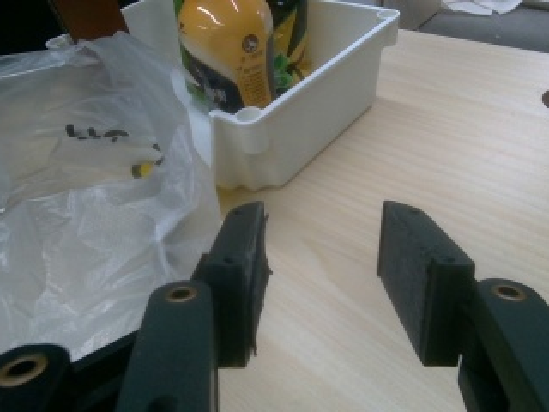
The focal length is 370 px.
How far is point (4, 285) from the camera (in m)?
0.230
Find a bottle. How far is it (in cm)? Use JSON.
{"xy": [225, 26], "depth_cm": 21.7}
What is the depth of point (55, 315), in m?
0.222
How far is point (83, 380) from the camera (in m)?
0.061
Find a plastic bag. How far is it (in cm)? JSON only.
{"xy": [31, 98], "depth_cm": 25.7}
